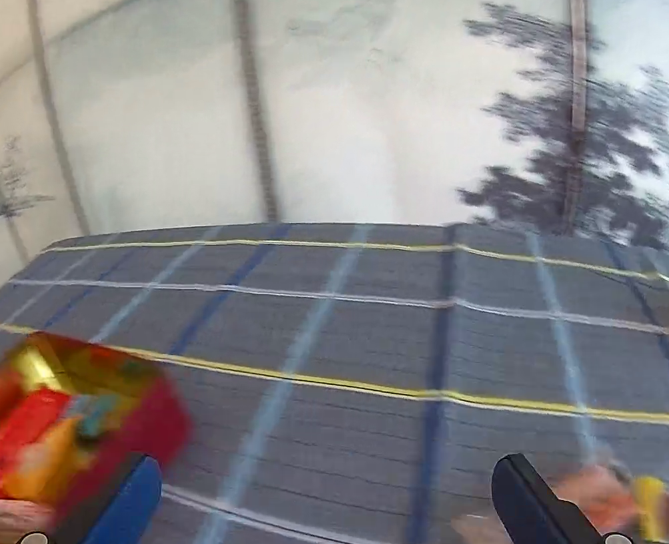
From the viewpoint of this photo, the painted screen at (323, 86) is 0.59 m away.
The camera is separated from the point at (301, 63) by 0.58 m.
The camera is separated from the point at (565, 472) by 0.19 m.
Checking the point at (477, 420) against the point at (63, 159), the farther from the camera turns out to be the point at (63, 159).
